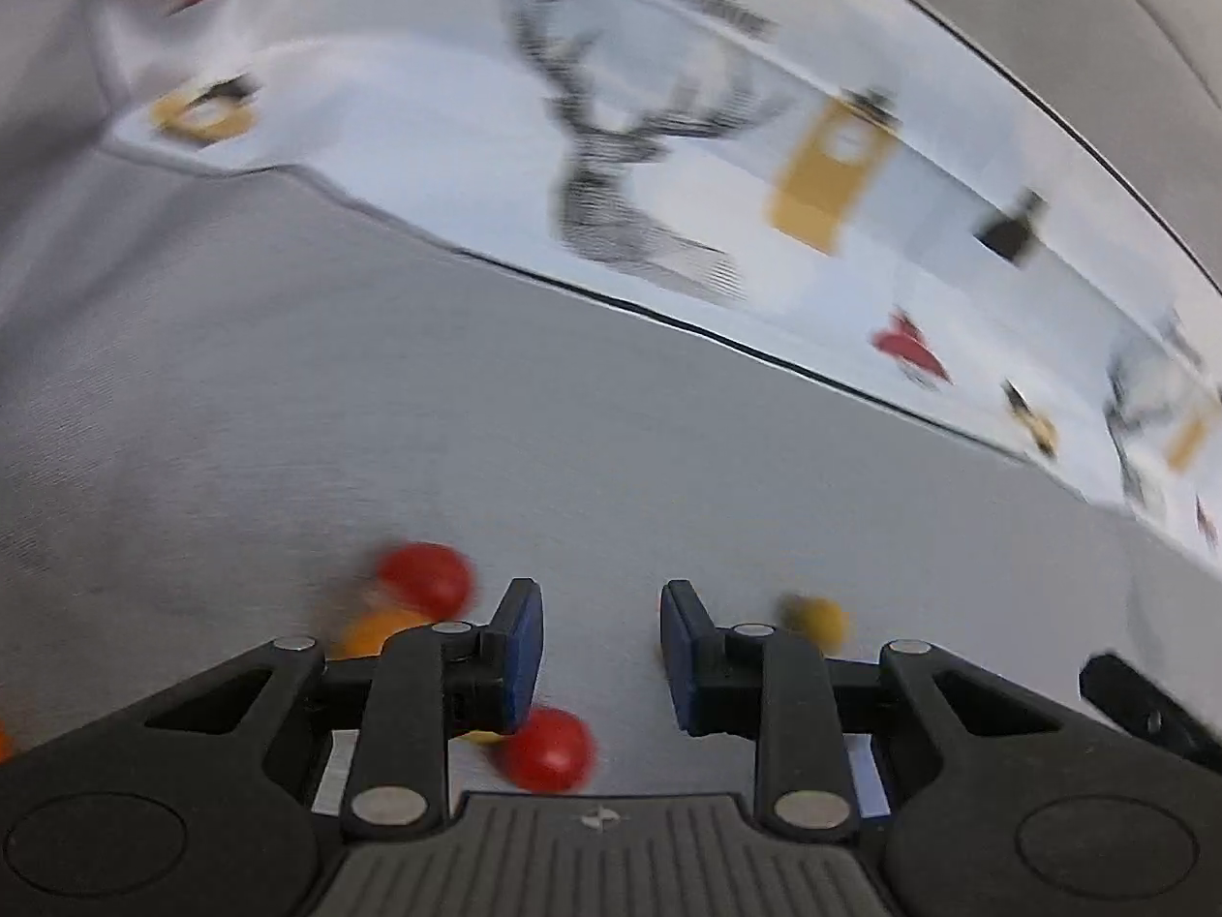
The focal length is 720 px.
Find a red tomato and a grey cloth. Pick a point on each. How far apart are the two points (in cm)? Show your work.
Red tomato: at (428, 577), depth ≈ 22.8 cm
Grey cloth: at (148, 407), depth ≈ 22.6 cm
Difference in the image plane ≈ 12.3 cm
Depth difference = 22.8 − 22.6 = 0.2 cm
Total distance = √(difference in the image plane² + depth difference²) = √(12.3² + 0.2²) = 12.3 cm
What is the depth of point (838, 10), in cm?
39.3
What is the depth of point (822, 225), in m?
0.50
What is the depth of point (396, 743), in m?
0.07
